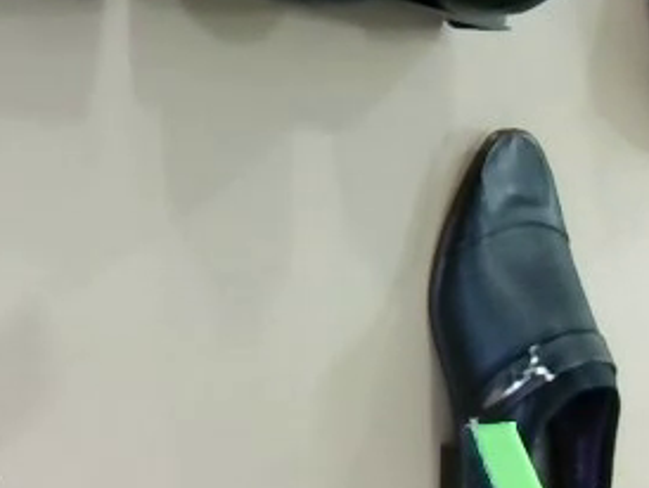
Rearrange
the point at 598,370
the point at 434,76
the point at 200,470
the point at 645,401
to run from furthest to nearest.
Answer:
the point at 645,401 > the point at 434,76 > the point at 598,370 > the point at 200,470

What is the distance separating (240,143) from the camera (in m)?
0.474

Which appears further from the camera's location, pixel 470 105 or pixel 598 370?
pixel 470 105

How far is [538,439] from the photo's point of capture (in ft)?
1.610

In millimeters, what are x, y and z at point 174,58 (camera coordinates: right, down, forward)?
(-81, -102, 455)

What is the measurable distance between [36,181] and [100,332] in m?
0.084

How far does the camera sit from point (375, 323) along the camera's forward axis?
515 mm

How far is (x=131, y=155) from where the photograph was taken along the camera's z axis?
440 mm

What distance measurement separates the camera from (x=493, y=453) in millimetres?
130

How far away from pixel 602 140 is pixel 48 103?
41.8 centimetres

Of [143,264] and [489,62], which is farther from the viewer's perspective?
[489,62]

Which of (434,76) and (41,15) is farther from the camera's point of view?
(434,76)

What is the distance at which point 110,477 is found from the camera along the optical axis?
0.424 metres

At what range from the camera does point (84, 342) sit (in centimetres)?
42.1

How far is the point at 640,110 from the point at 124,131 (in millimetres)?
431

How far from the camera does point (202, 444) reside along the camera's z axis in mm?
452

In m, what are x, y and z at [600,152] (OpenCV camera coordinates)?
(0.213, -0.068, 0.634)

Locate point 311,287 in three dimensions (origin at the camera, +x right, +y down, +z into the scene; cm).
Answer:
(-0.7, 2.5, 49.3)

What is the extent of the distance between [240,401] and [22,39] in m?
0.227

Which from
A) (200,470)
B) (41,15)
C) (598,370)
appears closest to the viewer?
(41,15)

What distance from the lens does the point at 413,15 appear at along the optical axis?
545 mm

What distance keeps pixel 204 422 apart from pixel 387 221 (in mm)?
166

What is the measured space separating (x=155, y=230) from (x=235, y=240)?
0.048m
